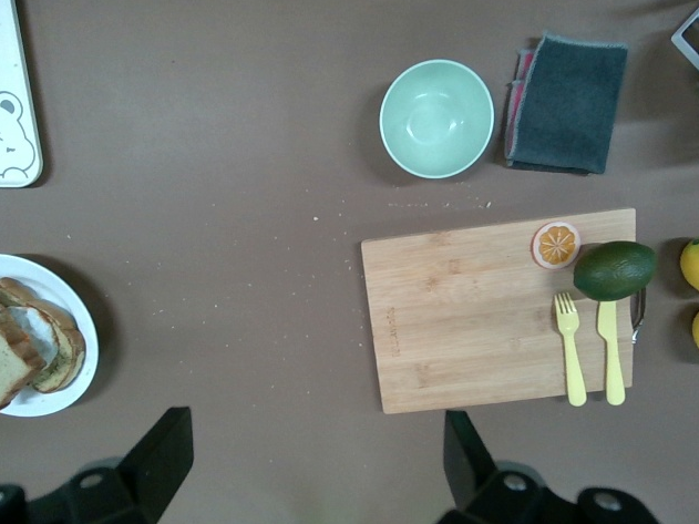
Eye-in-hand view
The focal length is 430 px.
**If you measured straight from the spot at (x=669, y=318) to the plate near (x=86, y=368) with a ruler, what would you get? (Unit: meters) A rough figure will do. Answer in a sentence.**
The actual distance between the spot at (x=669, y=318) and the plate near (x=86, y=368) is close to 0.76 m.

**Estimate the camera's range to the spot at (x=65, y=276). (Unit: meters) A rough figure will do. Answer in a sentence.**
The z-distance from the camera to the spot at (x=65, y=276) is 0.56 m.

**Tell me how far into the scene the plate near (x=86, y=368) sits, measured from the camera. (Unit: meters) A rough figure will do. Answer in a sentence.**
In this image, the depth of the plate near (x=86, y=368) is roughly 0.56 m.

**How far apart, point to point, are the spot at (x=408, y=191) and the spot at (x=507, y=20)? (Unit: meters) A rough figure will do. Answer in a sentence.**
Taking depth into account, the spot at (x=408, y=191) and the spot at (x=507, y=20) are 0.22 m apart.

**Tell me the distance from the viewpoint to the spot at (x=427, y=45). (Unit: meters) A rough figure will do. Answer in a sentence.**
Relative to the camera, the spot at (x=427, y=45) sits at a depth of 0.48 m.

